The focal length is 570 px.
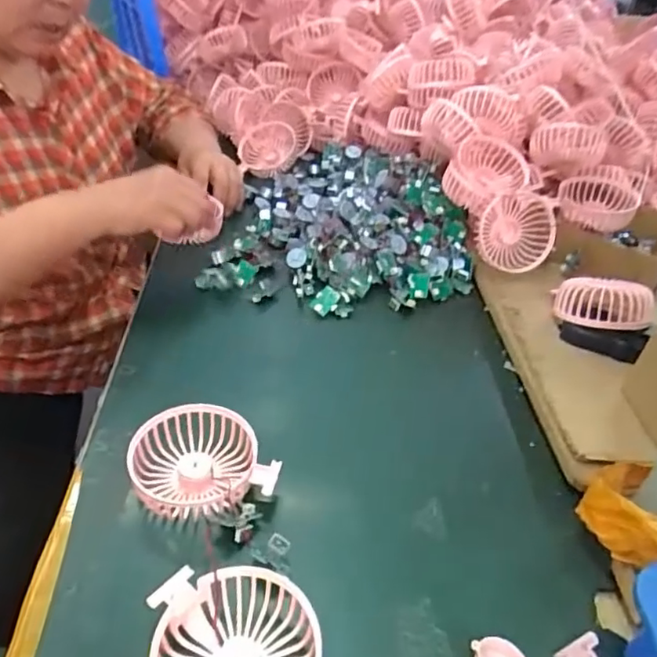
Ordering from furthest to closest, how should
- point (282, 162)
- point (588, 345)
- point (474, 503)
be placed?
point (282, 162), point (588, 345), point (474, 503)

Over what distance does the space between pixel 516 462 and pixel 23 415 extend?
0.626 metres

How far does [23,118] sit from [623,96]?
0.785 m

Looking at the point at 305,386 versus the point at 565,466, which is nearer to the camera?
the point at 565,466

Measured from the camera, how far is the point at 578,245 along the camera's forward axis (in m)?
0.646

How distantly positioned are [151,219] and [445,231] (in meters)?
0.348

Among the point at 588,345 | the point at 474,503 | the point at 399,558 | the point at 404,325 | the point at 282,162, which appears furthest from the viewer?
the point at 282,162

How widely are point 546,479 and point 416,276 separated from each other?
10.31 inches

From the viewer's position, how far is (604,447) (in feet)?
1.492

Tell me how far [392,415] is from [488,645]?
0.717 ft

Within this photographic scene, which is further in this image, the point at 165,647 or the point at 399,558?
the point at 399,558

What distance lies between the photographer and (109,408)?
481mm

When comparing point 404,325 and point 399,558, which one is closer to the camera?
point 399,558

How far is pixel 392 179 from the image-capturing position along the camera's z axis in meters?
0.746

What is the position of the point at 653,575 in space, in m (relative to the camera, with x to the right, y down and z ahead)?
(0.175, 0.133, 0.306)

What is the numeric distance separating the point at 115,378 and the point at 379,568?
0.280 meters

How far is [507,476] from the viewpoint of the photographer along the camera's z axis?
462 mm

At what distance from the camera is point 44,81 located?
720mm

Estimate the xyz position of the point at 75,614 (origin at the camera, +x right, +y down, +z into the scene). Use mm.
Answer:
(-149, 169, 336)

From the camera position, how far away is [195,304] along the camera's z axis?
604mm

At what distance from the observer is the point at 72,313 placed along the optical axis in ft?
2.548

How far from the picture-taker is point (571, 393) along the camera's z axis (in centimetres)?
49.8

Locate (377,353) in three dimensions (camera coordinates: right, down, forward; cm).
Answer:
(4.9, 2.5, 56.8)
